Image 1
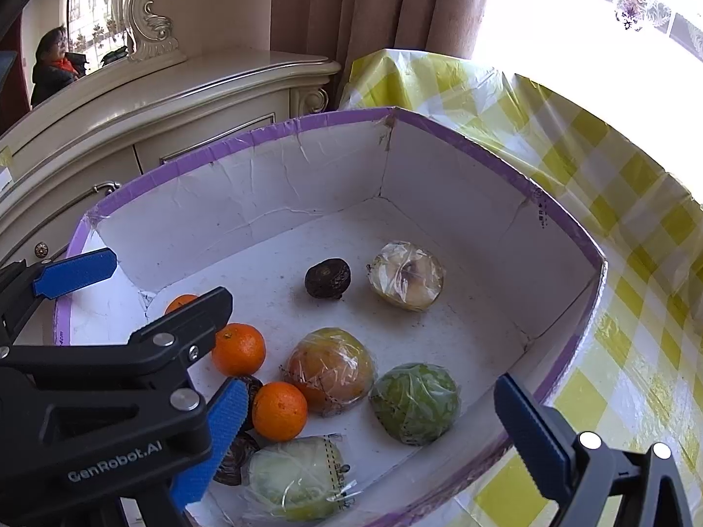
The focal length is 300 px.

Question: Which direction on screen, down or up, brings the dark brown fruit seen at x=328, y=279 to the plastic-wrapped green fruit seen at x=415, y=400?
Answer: Down

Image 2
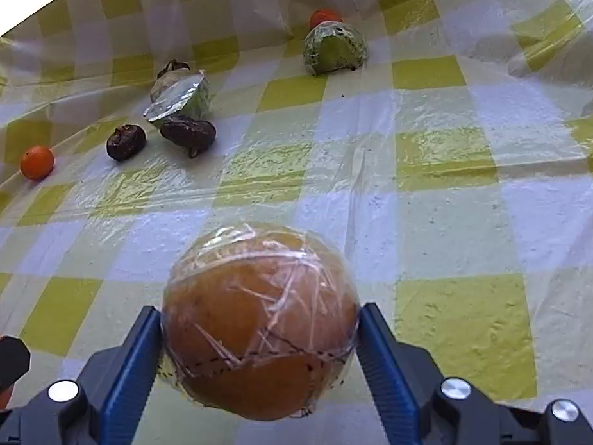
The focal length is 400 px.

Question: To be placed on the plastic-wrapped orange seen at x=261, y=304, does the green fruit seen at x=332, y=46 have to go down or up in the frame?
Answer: Down

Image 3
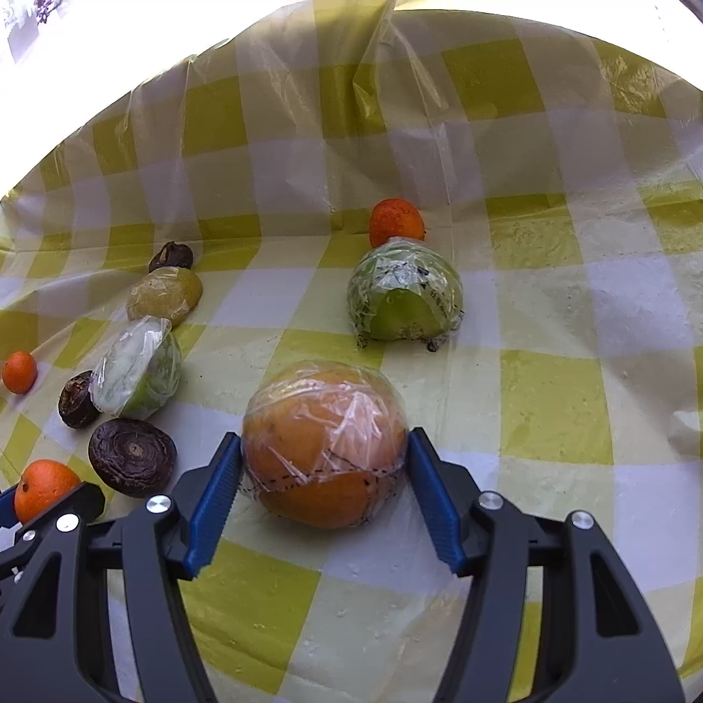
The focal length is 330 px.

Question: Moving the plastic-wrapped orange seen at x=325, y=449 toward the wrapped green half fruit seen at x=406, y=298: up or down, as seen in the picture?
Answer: Up

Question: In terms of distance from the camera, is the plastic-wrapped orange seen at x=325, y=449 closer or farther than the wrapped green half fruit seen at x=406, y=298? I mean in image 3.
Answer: Closer

